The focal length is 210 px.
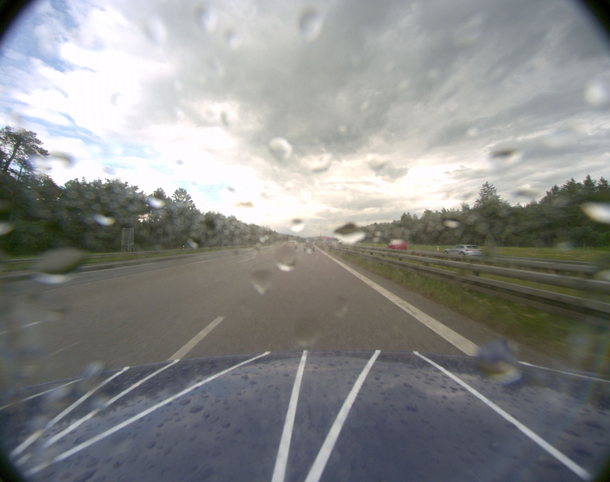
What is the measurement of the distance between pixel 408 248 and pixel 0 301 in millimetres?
30831

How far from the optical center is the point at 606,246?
1356 inches

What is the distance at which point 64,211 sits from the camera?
2981 cm

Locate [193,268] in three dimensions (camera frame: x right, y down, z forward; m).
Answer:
(-7.71, 1.68, 14.59)

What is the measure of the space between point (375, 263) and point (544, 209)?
6106cm

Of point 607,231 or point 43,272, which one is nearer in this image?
point 43,272

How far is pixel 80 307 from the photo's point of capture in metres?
5.86

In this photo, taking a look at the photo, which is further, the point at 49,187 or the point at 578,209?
the point at 578,209

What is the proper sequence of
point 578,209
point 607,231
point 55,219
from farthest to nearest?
point 578,209 → point 607,231 → point 55,219

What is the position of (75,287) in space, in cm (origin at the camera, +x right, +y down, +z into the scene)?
(-953, 181, 884)

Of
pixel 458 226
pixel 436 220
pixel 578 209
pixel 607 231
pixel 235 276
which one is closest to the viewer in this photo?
pixel 235 276

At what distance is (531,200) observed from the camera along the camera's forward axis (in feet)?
209

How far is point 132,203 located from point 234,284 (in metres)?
40.2

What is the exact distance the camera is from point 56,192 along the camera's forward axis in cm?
3766

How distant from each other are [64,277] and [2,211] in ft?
78.4

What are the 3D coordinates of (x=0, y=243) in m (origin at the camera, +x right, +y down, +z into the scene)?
(-34.28, -0.04, 23.98)

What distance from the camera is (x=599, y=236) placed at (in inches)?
1366

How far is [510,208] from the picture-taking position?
5899 centimetres

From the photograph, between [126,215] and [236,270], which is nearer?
[236,270]

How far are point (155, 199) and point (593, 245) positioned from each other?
294 feet

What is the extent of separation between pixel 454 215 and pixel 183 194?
282ft

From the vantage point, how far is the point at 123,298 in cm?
685

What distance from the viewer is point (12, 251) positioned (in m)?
27.1
